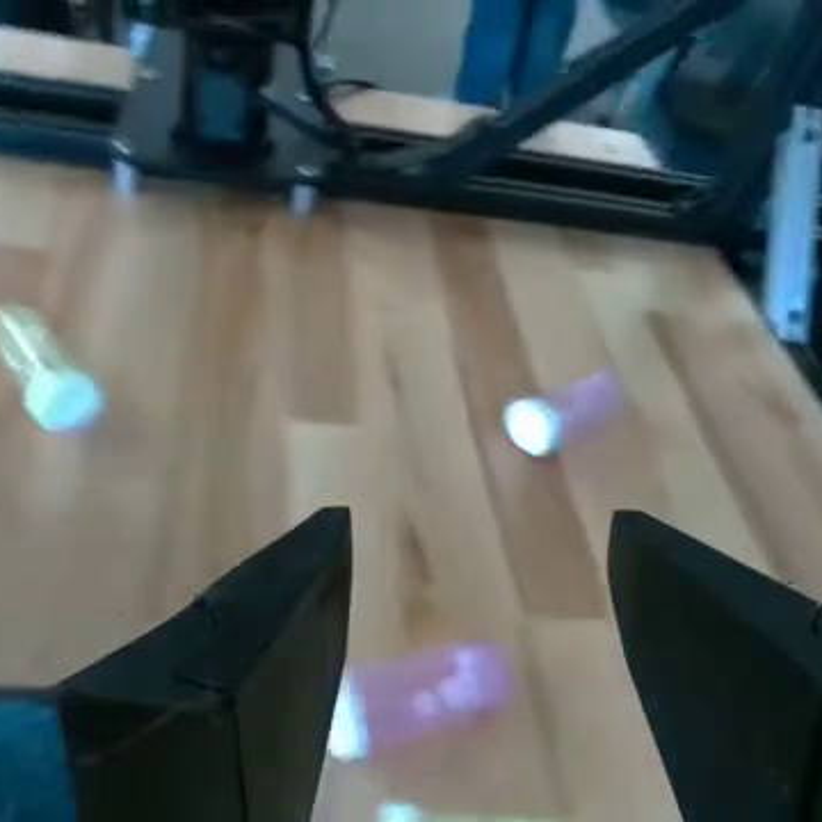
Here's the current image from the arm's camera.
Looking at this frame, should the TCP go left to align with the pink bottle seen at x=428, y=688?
Yes
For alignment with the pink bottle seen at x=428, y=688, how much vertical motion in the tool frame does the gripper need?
0.118m down
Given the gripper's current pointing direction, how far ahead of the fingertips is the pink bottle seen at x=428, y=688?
0.109m
